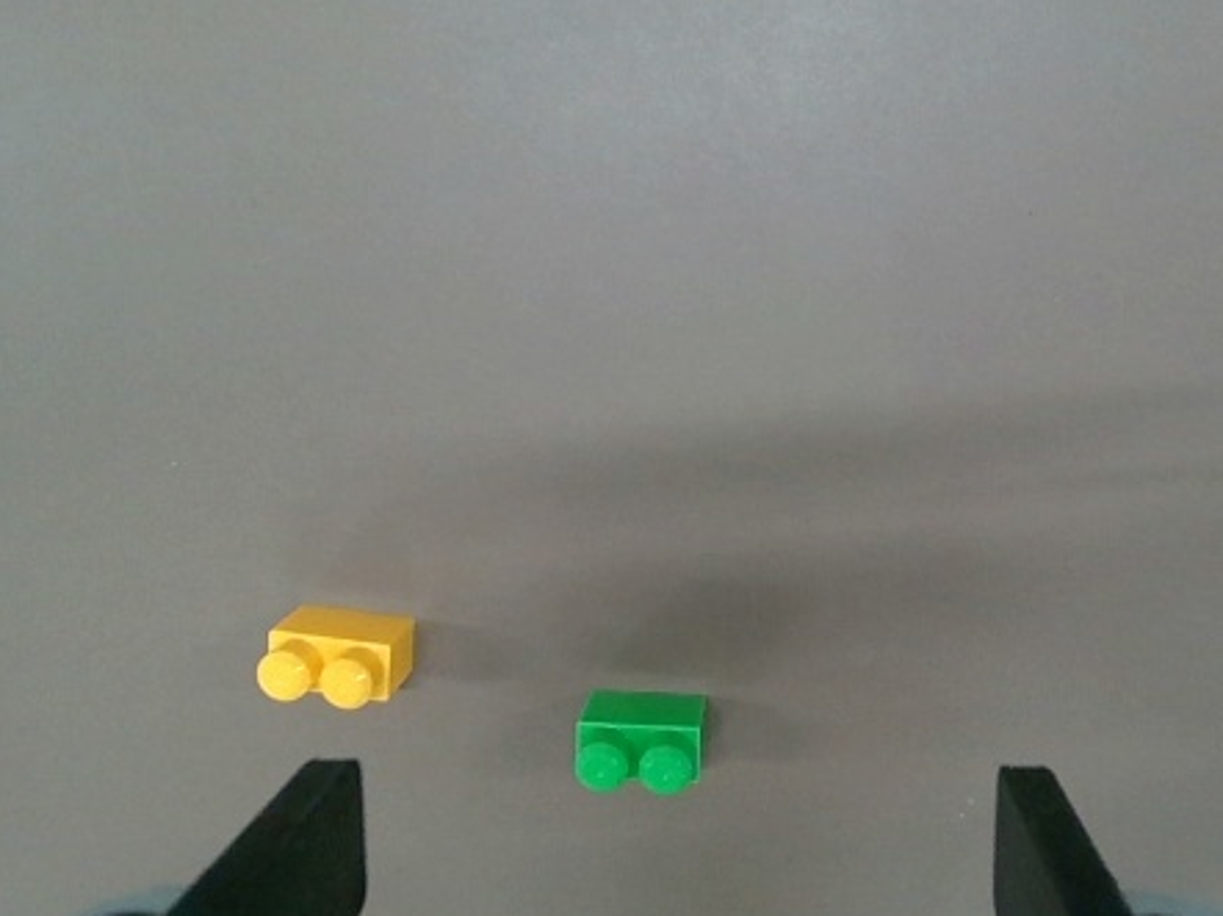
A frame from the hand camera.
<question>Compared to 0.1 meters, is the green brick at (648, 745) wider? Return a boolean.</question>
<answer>False</answer>
